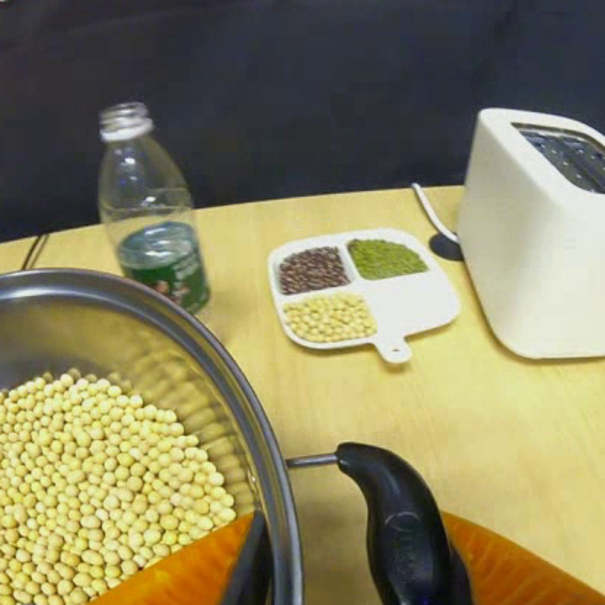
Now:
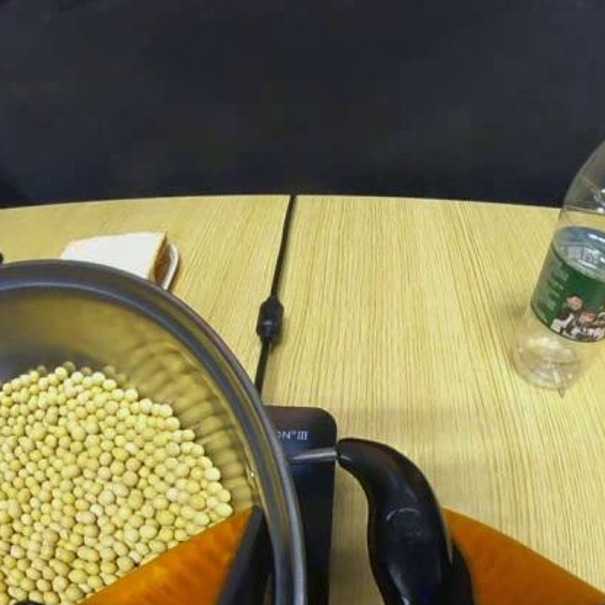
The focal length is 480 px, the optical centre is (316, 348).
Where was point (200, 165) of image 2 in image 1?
out of view
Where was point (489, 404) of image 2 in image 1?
hidden
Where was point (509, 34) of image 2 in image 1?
[200, 57]
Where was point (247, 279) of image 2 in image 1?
out of view
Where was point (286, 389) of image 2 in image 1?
hidden
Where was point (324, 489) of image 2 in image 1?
hidden
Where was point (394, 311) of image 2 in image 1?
hidden
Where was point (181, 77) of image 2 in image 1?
out of view
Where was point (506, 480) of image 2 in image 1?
hidden
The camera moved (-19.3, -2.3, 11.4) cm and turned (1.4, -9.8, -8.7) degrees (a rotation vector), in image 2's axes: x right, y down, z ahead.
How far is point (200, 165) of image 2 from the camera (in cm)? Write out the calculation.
In image 1: out of view, so can't triangulate
Depth by eye ≈ 47.3 cm
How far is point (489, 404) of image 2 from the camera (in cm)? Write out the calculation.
In image 1: hidden, so can't triangulate
Depth by eye ≈ 28.3 cm
